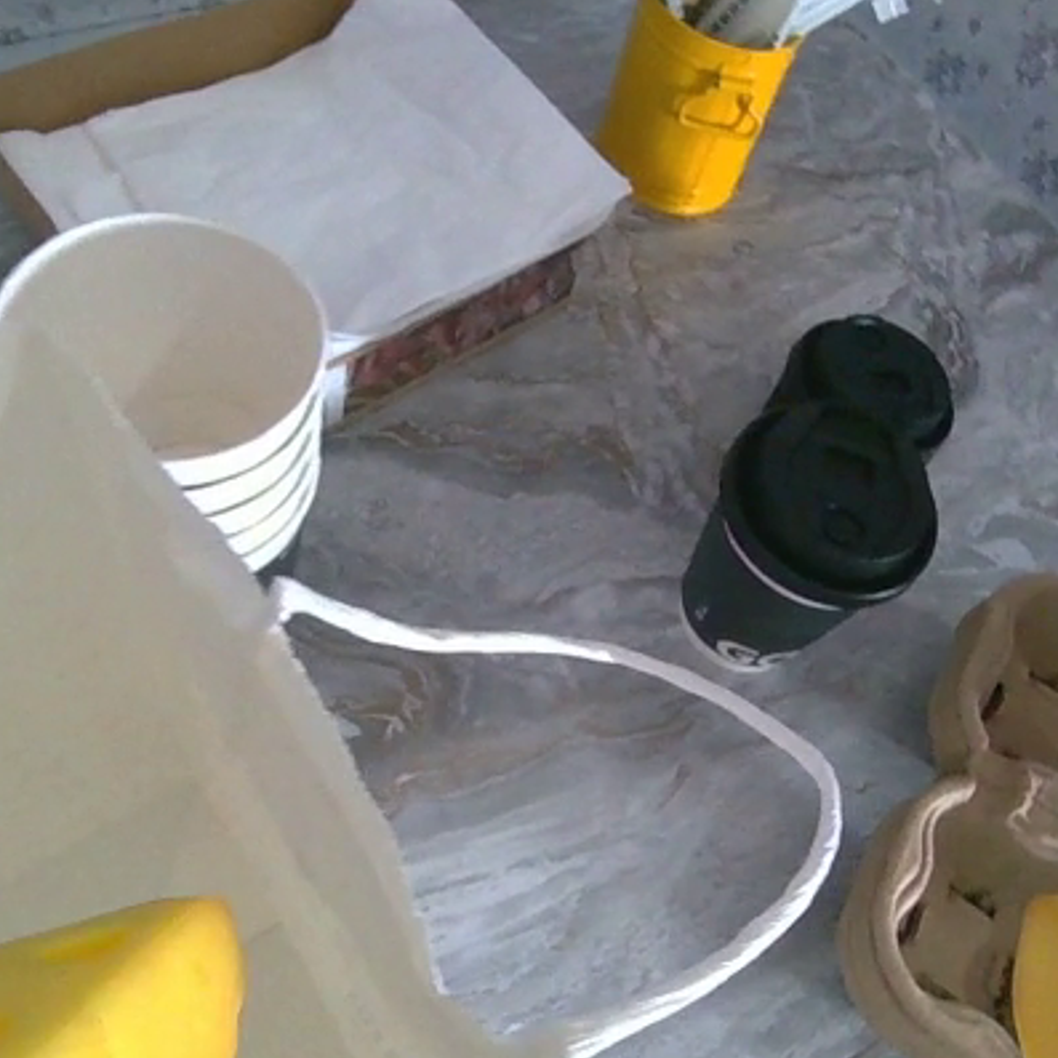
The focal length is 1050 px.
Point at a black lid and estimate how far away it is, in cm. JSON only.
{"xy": [827, 491], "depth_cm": 39.5}
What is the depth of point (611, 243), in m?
0.600
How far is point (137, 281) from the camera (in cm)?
32.0
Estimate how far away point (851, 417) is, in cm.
41.6
